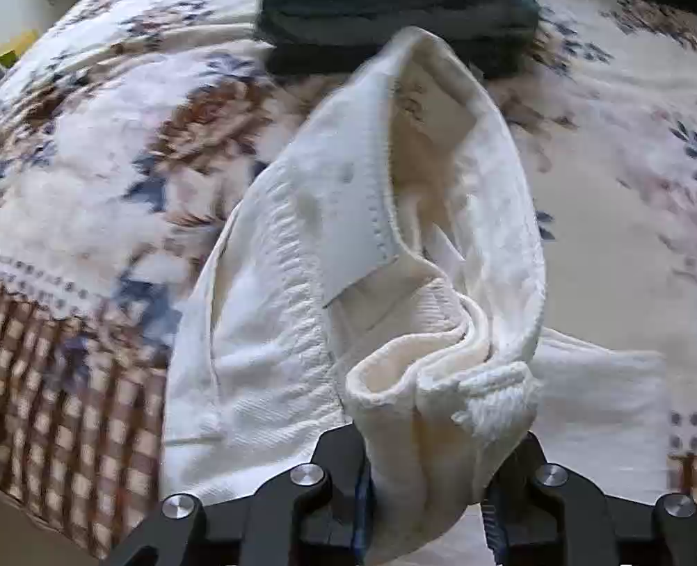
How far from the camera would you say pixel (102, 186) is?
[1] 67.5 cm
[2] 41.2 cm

[2]

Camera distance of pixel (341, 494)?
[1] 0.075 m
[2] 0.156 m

[1]

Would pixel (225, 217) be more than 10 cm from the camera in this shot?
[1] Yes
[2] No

[1]

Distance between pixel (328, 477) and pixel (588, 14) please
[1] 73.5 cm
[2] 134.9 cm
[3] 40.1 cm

[1]

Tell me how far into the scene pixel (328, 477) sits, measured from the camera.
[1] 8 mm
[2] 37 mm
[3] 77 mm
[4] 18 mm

[3]

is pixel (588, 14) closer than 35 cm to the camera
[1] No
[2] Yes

[1]

